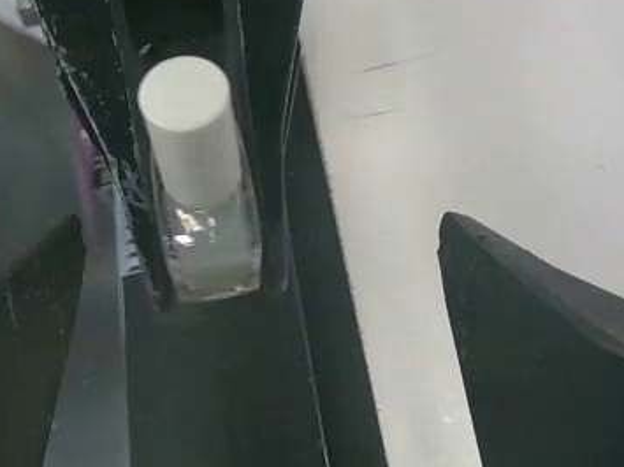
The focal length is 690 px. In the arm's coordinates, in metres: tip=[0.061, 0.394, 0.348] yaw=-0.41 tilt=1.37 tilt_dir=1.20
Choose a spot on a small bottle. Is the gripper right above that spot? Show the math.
Small bottle: pixel (204, 204)
Spot straight below the gripper: (261, 233)
Gap right in the image ≈ -0.008 m
Gap up in the image ≈ 0.001 m
Image right, in the arm's axes = (cos(yaw), sin(yaw)) = (cos(-0.41), sin(-0.41)) = (0.917, -0.399)
Image up, in the arm's axes = (-sin(yaw), cos(yaw)) = (0.399, 0.917)
Move = gap right * image right + gap up * image up = -0.008 * (0.917, -0.399) + 0.001 * (0.399, 0.917) = (-0.007, 0.004) m
New position = tip + move = (0.061, 0.394) + (-0.007, 0.004) = (0.054, 0.398) m
Length of the move = sqrt((-0.007)^2 + 0.004^2) = 0.008 m
Lined up (within 0.02 m)? 0.008 < 0.02, so yes
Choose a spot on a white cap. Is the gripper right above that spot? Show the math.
White cap: pixel (185, 92)
Spot straight below the gripper: (261, 233)
Gap right in the image ≈ -0.005 m
Gap up in the image ≈ 0.011 m
Image right, in the arm's axes = (cos(yaw), sin(yaw)) = (cos(-0.41), sin(-0.41)) = (0.917, -0.399)
Image up, in the arm's axes = (-sin(yaw), cos(yaw)) = (0.399, 0.917)
Move = gap right * image right + gap up * image up = -0.005 * (0.917, -0.399) + 0.011 * (0.399, 0.917) = (0.000, 0.012) m
New position = tip + move = (0.061, 0.394) + (0.000, 0.012) = (0.061, 0.406) m
Length of the move = sqrt(0.000^2 + 0.012^2) = 0.012 m
Lined up (within 0.02 m)? 0.012 < 0.02, so yes
